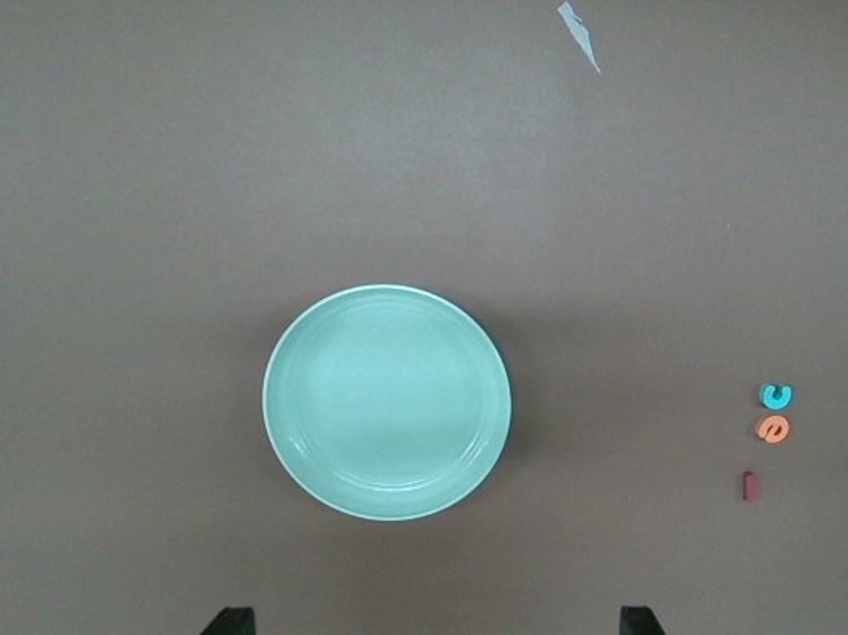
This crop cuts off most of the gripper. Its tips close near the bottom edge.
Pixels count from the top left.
sideways move to the green plate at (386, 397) - 7 centimetres left.
forward distance from the jaw tips along the approach axis to the green plate - 35 centimetres.
gripper line to the green plate, vertical (wrist cam) - 2 centimetres up.
